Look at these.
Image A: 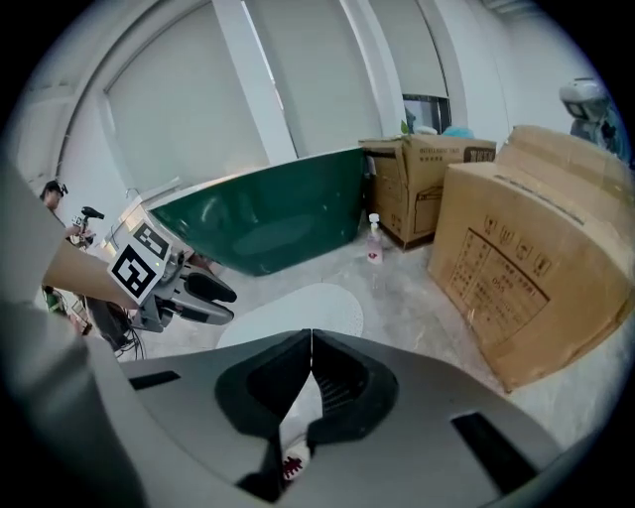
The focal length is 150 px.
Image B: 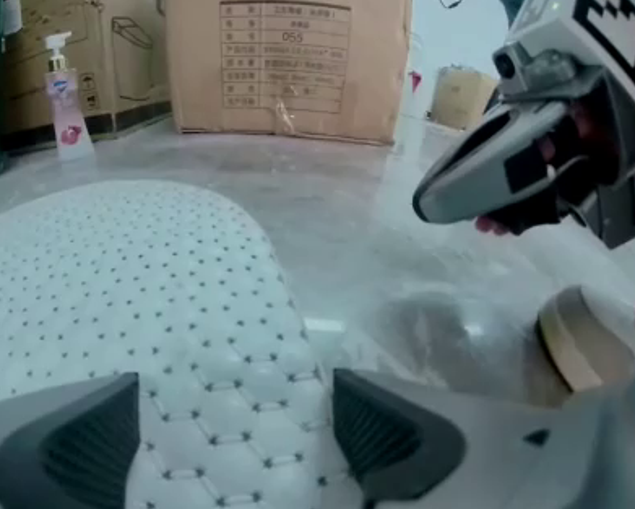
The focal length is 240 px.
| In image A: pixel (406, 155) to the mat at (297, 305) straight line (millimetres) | 749 |
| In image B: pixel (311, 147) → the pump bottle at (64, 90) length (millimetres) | 506 |
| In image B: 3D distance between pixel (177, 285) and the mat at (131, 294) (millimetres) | 31 |
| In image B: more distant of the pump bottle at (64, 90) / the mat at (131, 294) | pump bottle |
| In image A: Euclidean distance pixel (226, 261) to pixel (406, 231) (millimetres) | 934 |
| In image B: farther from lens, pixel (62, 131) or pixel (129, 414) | pixel (62, 131) |
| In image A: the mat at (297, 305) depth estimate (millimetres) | 639 |
